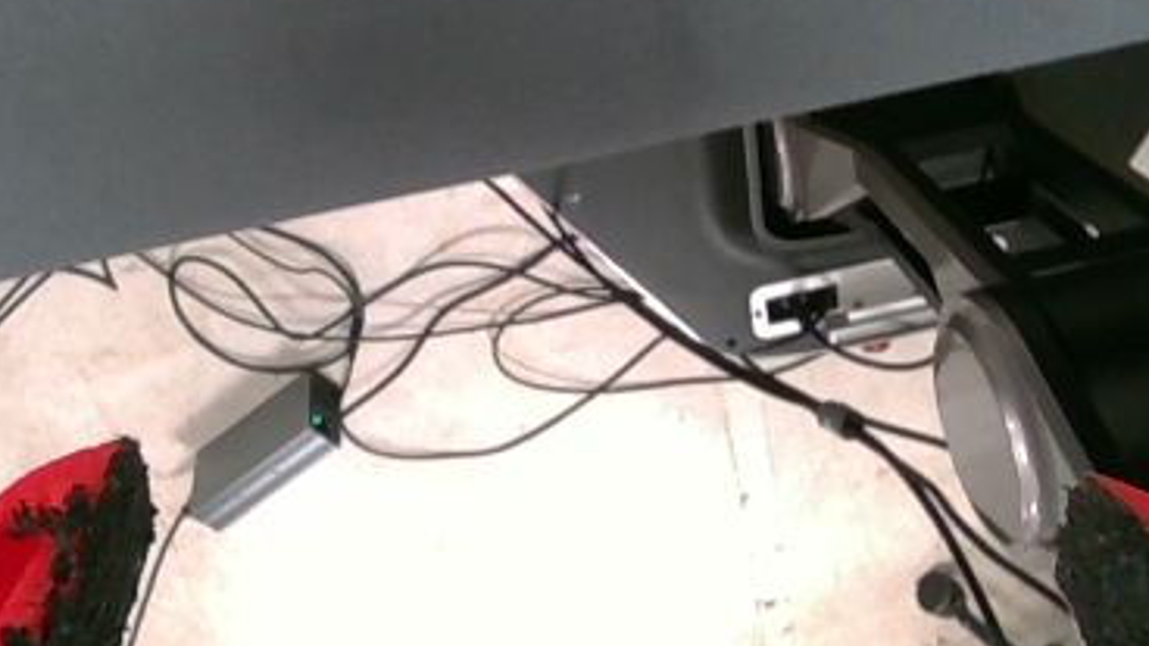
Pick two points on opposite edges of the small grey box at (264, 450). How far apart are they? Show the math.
Real span ≈ 23.6 cm
Opposite edges: (185, 510), (342, 392)
Apparent span = √((342 − 185)² + (510 − 392)²) = 196 px
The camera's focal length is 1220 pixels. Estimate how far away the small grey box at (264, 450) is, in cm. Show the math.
Distance = focal length × real span ÷ apparent span = 1220 × 23.6 ÷ 196 = 146.9 cm
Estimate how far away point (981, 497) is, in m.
0.550
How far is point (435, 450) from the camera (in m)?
1.574
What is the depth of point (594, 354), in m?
1.493
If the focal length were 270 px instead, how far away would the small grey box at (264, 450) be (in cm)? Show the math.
Distance = focal length × real span ÷ apparent span = 270 × 23.6 ÷ 196 = 32.5 cm
